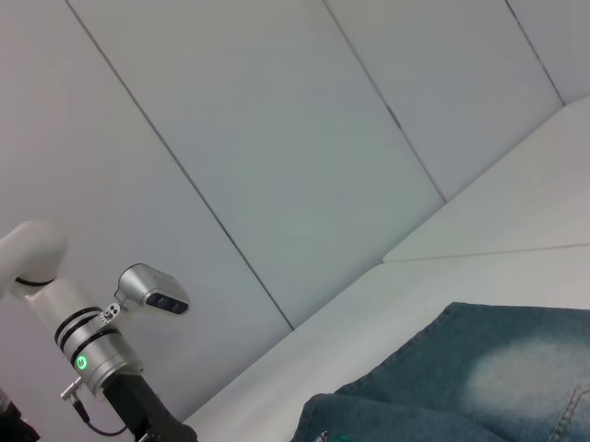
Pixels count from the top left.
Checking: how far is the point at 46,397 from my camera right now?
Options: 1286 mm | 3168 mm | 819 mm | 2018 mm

819 mm

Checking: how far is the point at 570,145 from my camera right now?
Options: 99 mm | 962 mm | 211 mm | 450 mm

962 mm

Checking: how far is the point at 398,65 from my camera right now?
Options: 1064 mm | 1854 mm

1064 mm

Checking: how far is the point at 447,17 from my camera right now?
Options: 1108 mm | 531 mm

1108 mm

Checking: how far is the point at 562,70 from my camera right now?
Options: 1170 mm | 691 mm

1170 mm

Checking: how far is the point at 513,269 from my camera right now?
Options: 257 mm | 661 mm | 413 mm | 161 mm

661 mm

